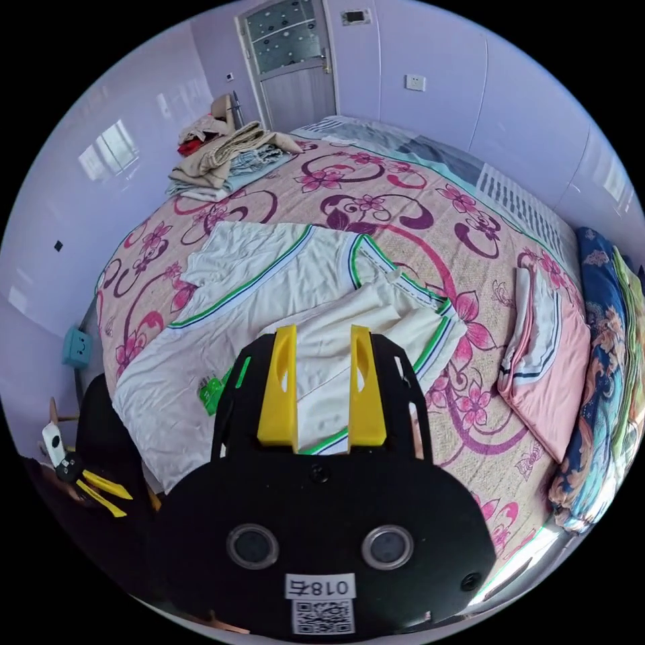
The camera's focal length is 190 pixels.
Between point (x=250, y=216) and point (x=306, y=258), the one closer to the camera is point (x=306, y=258).
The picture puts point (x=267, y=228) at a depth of 36.6 centimeters.
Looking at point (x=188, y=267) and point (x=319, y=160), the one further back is point (x=319, y=160).
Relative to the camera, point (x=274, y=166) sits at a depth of 46.4 centimeters.
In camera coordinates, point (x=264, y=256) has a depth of 33.3 centimeters.
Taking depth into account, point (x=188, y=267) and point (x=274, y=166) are 42.5 centimeters apart.
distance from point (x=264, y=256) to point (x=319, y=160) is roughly 45.6 centimeters
